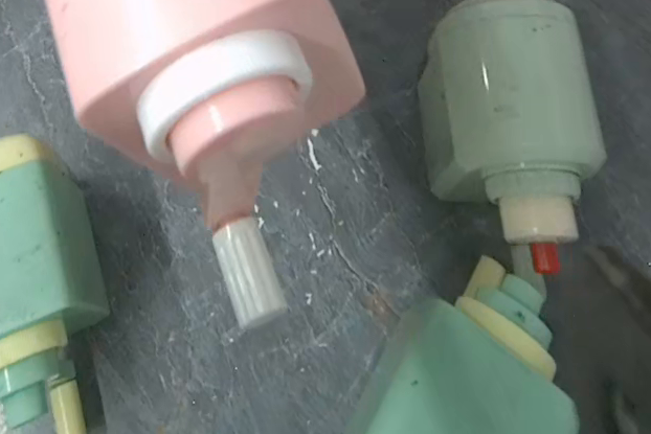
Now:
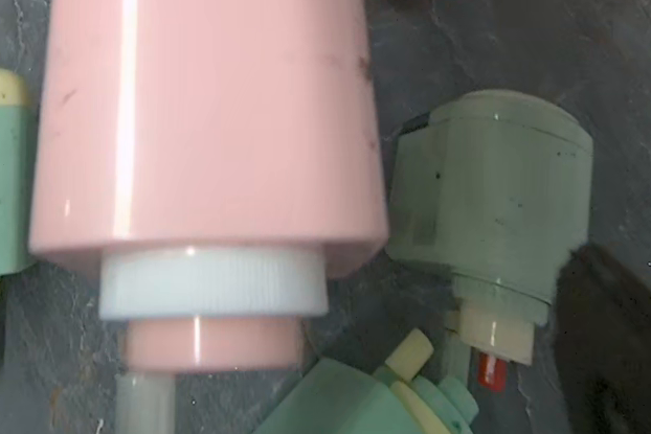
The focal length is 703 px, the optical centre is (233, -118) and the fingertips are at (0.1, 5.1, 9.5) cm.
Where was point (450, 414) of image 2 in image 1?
[511, 307]
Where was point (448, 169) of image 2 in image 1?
[447, 86]
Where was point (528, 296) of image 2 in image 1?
[550, 170]
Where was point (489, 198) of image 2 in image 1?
[485, 93]
